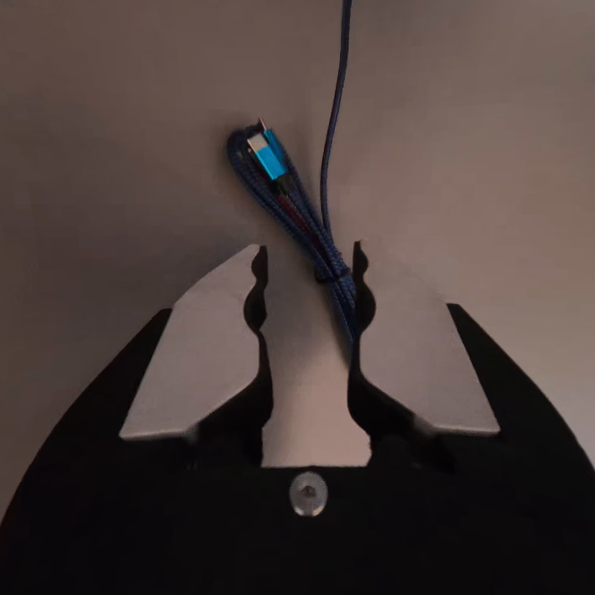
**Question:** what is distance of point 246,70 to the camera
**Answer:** 16.9 cm or so.

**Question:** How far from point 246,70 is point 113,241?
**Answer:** Approximately 11.5 cm.

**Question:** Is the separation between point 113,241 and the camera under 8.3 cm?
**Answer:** No.

